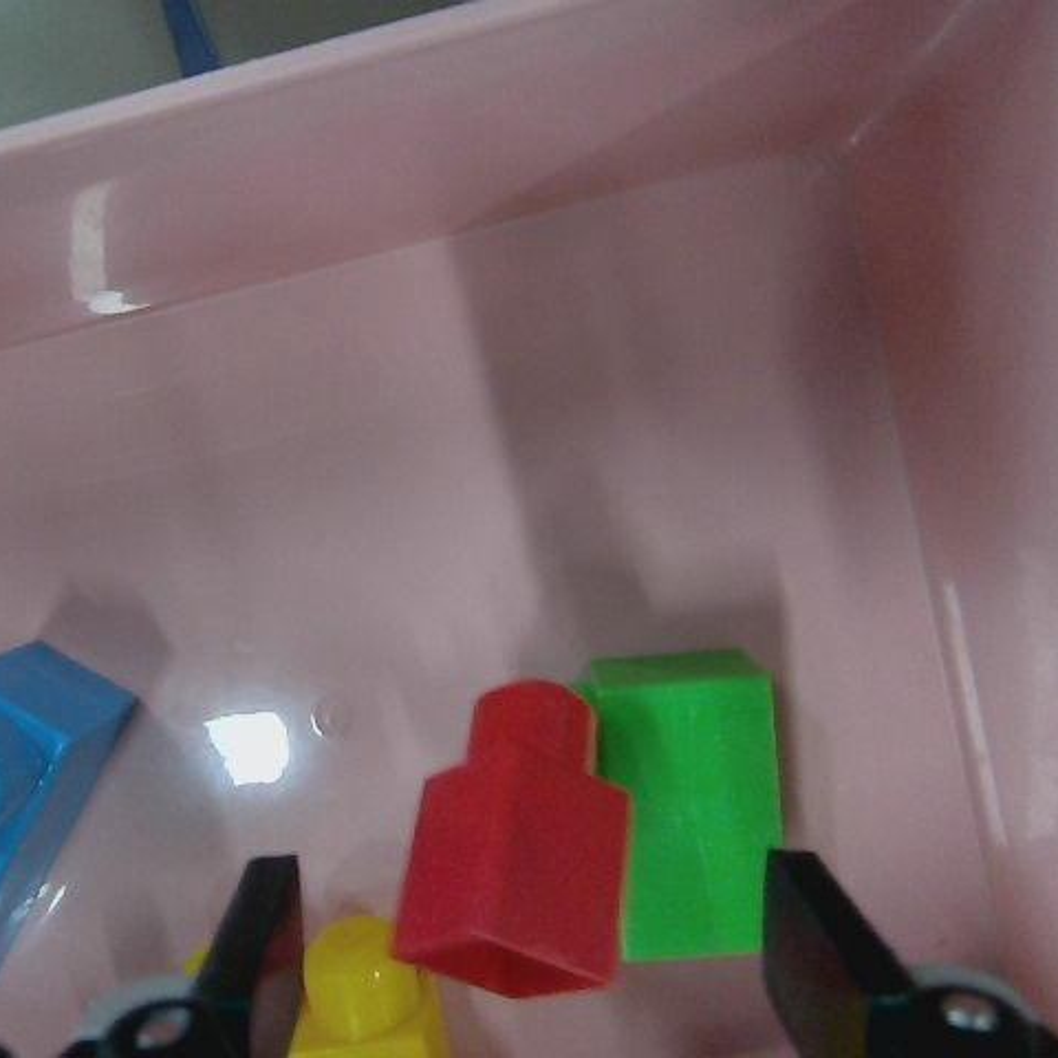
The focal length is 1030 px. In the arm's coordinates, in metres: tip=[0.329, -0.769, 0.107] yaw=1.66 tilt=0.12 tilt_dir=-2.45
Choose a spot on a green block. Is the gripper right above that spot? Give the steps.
Green block: pixel (686, 739)
Going straight down, the gripper lands at: (529, 847)
Error right in the picture ≈ 0.035 m
Error up in the picture ≈ 0.010 m
Picture right, in the arm's axes = (cos(yaw), sin(yaw)) = (cos(1.66), sin(1.66)) = (-0.089, 0.996)
Picture up, in the arm's axes = (-sin(yaw), cos(yaw)) = (-0.996, -0.089)
Move = error right × picture right + error up × picture up = 0.035 × (-0.089, 0.996) + 0.010 × (-0.996, -0.089) = (-0.013, 0.034) m
New position = tip + move = (0.329, -0.769) + (-0.013, 0.034) = (0.316, -0.735) m
Distance to move = √((-0.013)² + 0.034²) = 0.036 m
Lined up (within 0.02 m)? 0.036 ≥ 0.02, so no
